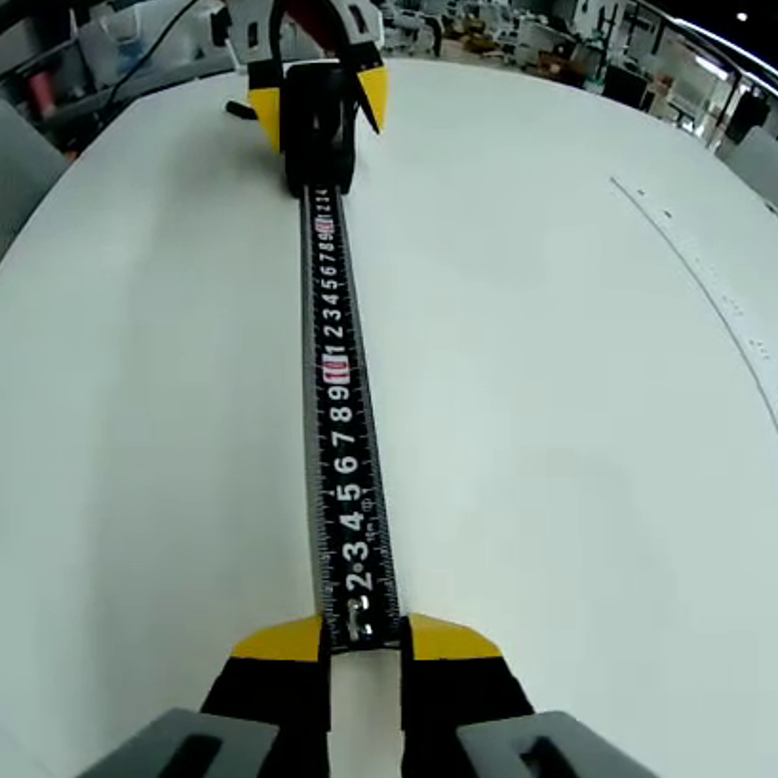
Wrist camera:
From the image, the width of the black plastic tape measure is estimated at 0.024 metres.
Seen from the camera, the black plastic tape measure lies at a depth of 0.114 metres.
